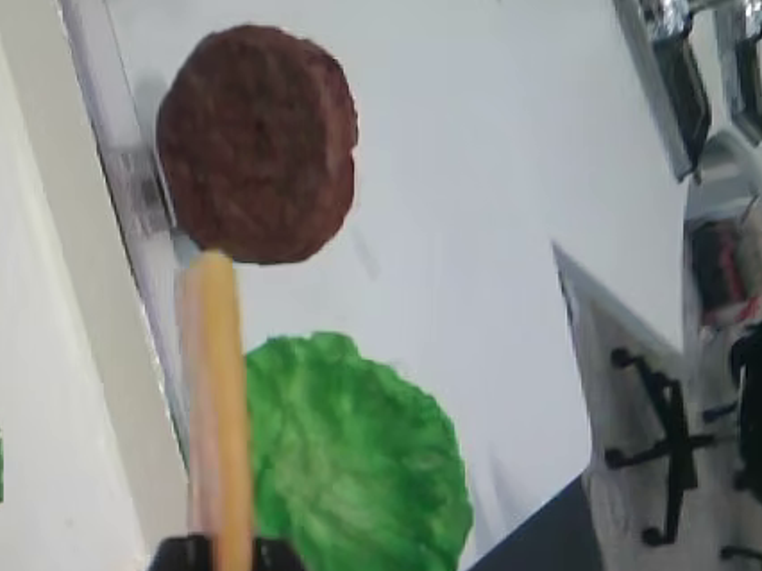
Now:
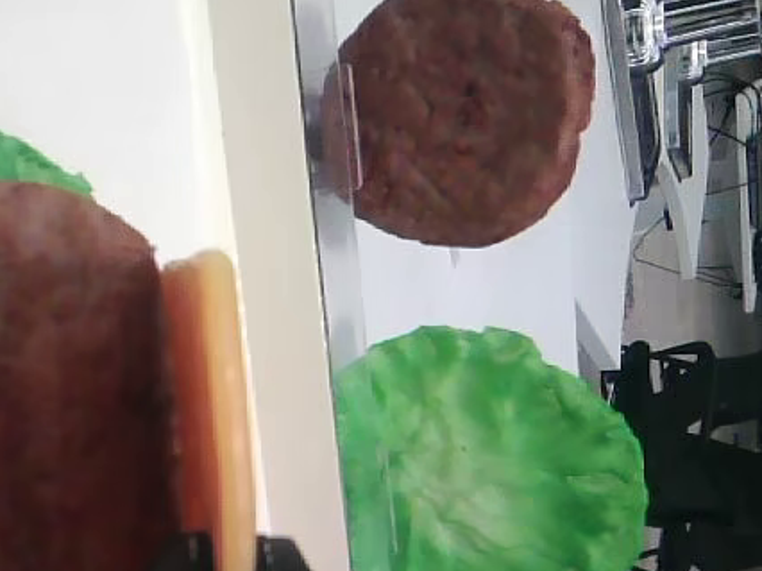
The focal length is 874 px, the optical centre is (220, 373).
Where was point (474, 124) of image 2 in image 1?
[267, 156]
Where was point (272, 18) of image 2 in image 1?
[67, 99]
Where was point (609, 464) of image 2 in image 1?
[428, 442]
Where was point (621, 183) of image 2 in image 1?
[662, 157]
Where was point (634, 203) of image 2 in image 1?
[684, 177]
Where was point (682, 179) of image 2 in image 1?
[758, 143]
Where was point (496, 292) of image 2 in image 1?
[438, 293]
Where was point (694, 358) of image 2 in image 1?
out of view
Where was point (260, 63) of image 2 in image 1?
[64, 137]
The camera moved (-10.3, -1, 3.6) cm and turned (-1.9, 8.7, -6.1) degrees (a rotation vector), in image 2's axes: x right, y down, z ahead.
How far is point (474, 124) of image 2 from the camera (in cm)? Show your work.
Match in image 1: (267, 156)
Lens distortion: small
Corrected for the turn = (267, 156) rotated by (1.9, -8.7, 6.1) degrees = (159, 124)
Parallax in x = 159 - 474 = -315 px
Pixels from centre = 159 - 220 = -61 px
Depth = (focal length * move right - pixels from centre * move ahead) / parallax = (874 * (-10.3) - (-61) * 3.6) / (-315) = (-9002.2 - (-219.6)) / (-315) = -8782.6 / (-315) = 27.9 cm
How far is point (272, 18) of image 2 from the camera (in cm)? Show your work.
Match in image 1: (67, 99)
Lens distortion: small
Corrected for the turn = (67, 99) rotated by (1.9, -8.7, 6.1) degrees = (-43, 33)
Parallax in x = -43 - 272 = -315 px
Pixels from centre = -43 - 220 = -263 px
Depth = (focal length * move right - pixels from centre * move ahead) / parallax = (874 * (-10.3) - (-263) * 3.6) / (-315) = (-9002.2 - (-946.8)) / (-315) = -8055.4 / (-315) = 25.6 cm
